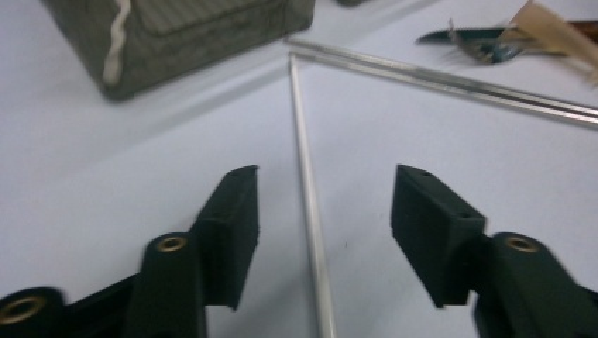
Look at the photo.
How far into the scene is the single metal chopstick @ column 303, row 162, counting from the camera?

16.7 centimeters.

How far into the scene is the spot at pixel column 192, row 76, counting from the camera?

19.4 centimeters.

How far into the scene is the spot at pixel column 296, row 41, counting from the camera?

21.7 centimeters.

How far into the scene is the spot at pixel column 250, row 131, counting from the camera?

17.6 centimeters.

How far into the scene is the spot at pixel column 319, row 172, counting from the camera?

16.5 centimeters.

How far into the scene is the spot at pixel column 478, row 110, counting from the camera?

19.5 centimeters.

